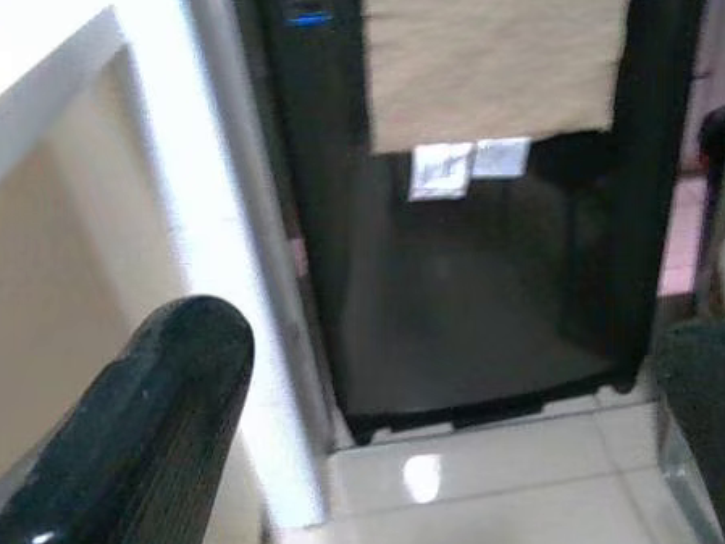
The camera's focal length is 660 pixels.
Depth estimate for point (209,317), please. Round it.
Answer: 9 centimetres
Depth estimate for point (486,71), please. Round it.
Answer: 74 centimetres
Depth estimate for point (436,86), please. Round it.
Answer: 74 centimetres
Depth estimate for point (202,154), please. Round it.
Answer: 66 centimetres
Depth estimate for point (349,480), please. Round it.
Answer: 103 centimetres
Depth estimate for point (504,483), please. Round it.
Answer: 98 centimetres
